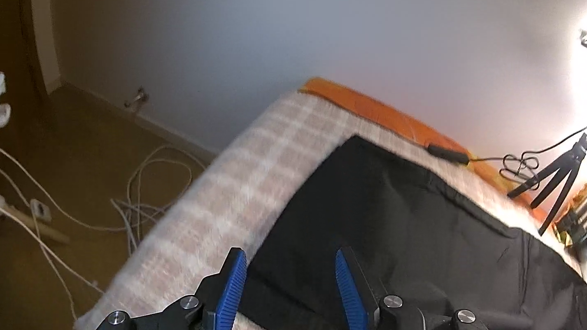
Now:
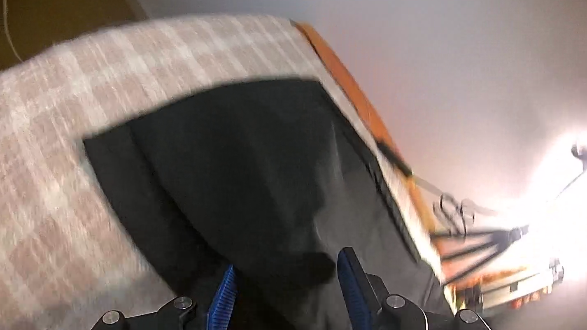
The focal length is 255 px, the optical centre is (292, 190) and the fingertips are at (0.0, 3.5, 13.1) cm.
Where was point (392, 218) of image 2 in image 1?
[468, 214]
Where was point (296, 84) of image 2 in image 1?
[338, 153]
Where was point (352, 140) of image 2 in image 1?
[407, 173]
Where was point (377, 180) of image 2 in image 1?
[442, 191]
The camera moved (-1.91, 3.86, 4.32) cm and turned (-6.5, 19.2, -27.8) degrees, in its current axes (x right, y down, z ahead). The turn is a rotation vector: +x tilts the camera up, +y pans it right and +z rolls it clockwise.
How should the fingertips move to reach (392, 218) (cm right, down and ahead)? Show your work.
In image 1: (468, 214)
Lens distortion: too large to triangulate
Estimated depth: about 23.4 cm
Right of the camera: about 9.7 cm
Down from the camera: about 2.8 cm
From the fingertips = (right, down, depth) - fingertips = (9.7, 2.8, 23.4) - (0.0, 3.5, 13.1) = (9.7, -0.7, 10.3) cm
Would closing now pinch that exact spot? no
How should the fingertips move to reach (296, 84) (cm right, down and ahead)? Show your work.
In image 1: (338, 153)
Lens distortion: too large to triangulate
Estimated depth: about 20.9 cm
Right of the camera: about 0.4 cm
Down from the camera: about -9.2 cm
From the fingertips = (right, down, depth) - fingertips = (0.4, -9.2, 20.9) - (0.0, 3.5, 13.1) = (0.4, -12.7, 7.8) cm
Would closing now pinch that exact spot? no
